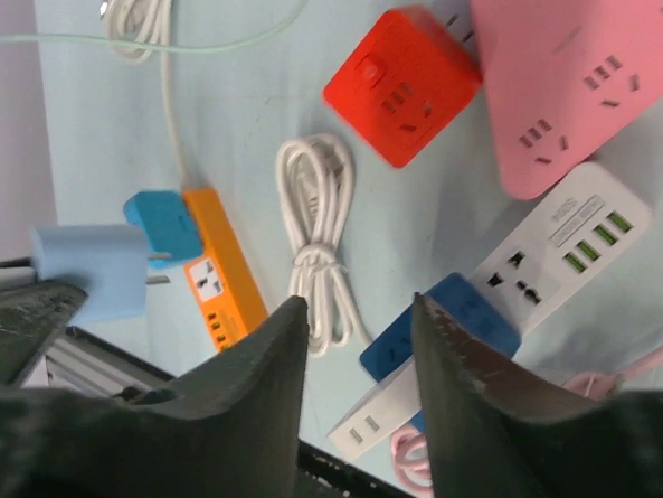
> Where along the depth axis is point [244, 273], counting from the camera?
(A) 80cm
(B) 45cm
B
> depth from camera for the red cube at [400, 85]
(A) 41cm
(B) 24cm
(C) 14cm
B
> which one is more distant the pink strip at [612, 67] or point [303, 55]
(A) the pink strip at [612, 67]
(B) point [303, 55]
B
